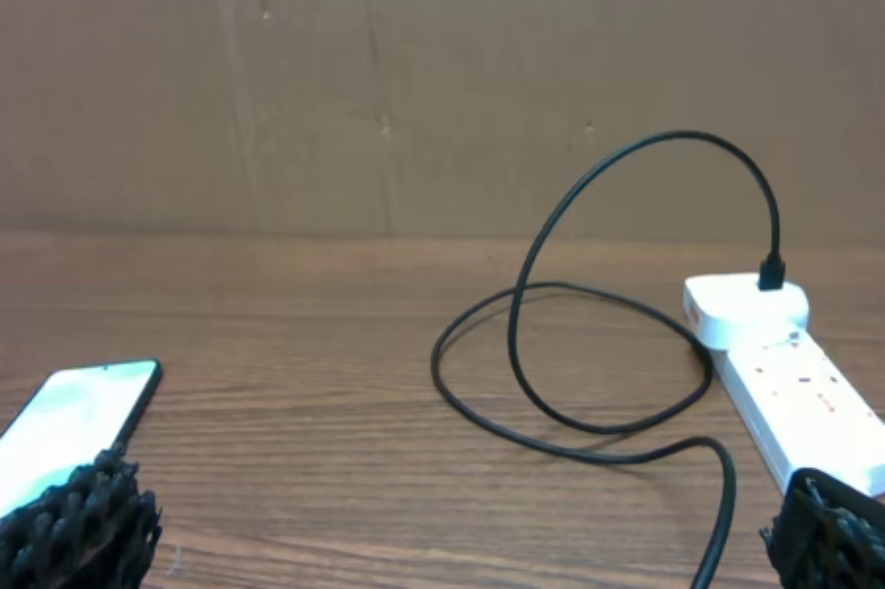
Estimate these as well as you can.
How far do I shift left or right to line up with the phone near <77, 417>? Tell me briefly.
Answer: Maybe 249 millimetres left.
What's the left-right separation from the fingertips to the white power strip near <817, 431>? Tell me briefly.
Answer: Should be 179 millimetres right.
Would the gripper still be short of the phone near <77, 417> after advancing 500 millimetres in the direction it points?
Answer: no
